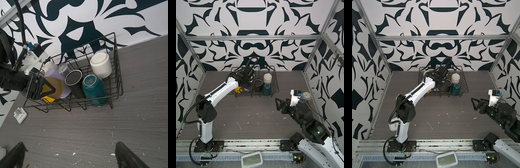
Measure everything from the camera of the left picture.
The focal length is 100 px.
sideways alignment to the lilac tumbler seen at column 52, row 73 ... 0.073 meters to the left
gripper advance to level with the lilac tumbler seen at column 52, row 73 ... 0.369 meters
